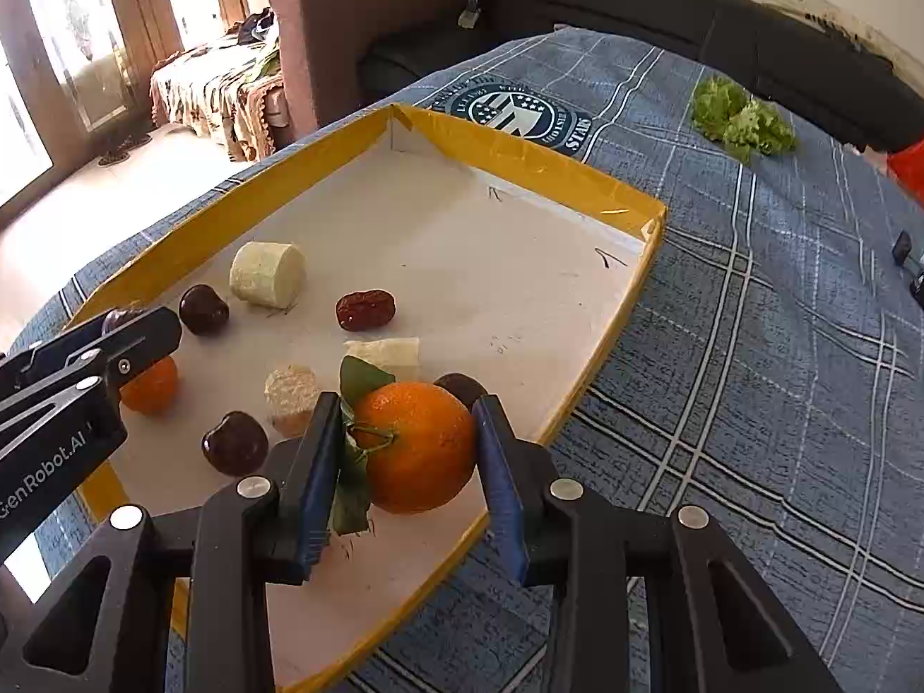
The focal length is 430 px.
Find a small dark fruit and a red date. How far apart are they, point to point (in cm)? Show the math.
Small dark fruit: pixel (236, 447), depth ≈ 16.8 cm
Red date: pixel (366, 310), depth ≈ 22.3 cm
Offset across the image ≈ 7.8 cm
Depth offset = 22.3 − 16.8 = 5.5 cm
Total distance = √(offset across the image² + depth offset²) = √(7.8² + 5.5²) = 9.5 cm
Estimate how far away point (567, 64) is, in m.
0.47
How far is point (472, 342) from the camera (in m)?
0.22
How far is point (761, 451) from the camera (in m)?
0.16
